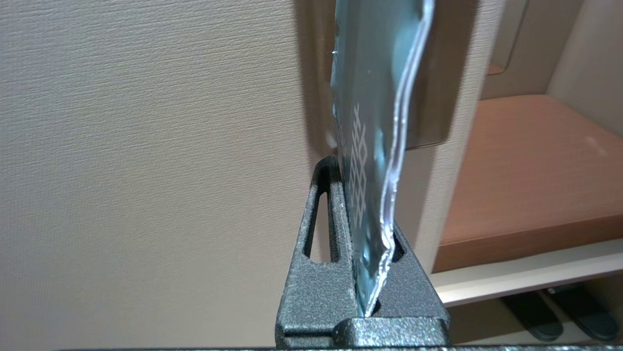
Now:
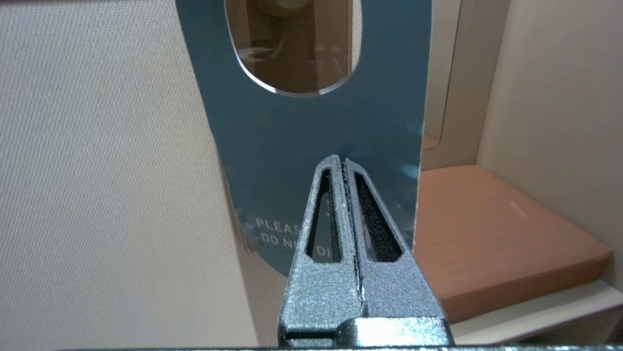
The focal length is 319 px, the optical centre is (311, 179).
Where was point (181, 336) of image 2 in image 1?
[242, 250]
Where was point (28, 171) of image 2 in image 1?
[68, 42]
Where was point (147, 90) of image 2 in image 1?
out of view
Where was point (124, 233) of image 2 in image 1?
[183, 131]
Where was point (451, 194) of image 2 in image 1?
[515, 126]
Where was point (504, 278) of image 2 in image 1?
[571, 218]
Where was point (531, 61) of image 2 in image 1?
out of view
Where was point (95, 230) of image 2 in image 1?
[150, 125]
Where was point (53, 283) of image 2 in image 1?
[111, 184]
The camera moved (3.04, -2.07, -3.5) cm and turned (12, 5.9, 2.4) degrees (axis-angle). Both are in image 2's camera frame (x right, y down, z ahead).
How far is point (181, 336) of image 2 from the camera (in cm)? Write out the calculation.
In image 1: (242, 250)
Lens distortion: small
Without the rotation = (242, 250) rotated by (-12, -5.9, -2.4) degrees = (205, 332)
Disparity in x = 205 - 181 = 24 px
Pixels from centre = 205 - 311 = -106 px
Depth = (focal length * move right - pixels from centre * move ahead) / disparity = (319 * 3.04 - (-106) * (-3.5)) / 24 = (969.76 - 371) / 24 = 598.76 / 24 = 24.9 cm
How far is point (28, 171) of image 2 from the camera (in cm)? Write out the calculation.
In image 1: (68, 42)
Lens distortion: small
Without the rotation = (68, 42) rotated by (-12, -5.9, -2.4) degrees = (25, 118)
Disparity in y = 118 - 171 = -53 px
Pixels from centre = 118 - 179 = -61 px
Depth = (focal length * move down - pixels from centre * move ahead) / disparity = (319 * (-2.07) - (-61) * (-3.5)) / (-53) = (-660.33 - 213.5) / (-53) = -873.83 / (-53) = 16.5 cm
